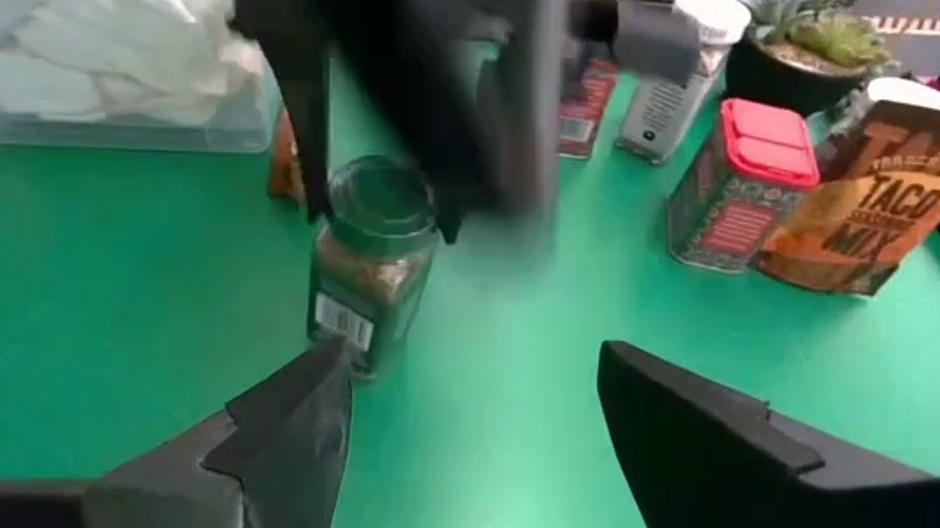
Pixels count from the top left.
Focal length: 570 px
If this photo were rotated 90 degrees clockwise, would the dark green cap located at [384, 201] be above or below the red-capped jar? Above.
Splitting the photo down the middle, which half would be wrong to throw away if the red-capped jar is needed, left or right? Right.
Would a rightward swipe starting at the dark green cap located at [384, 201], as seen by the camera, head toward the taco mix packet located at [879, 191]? Yes.
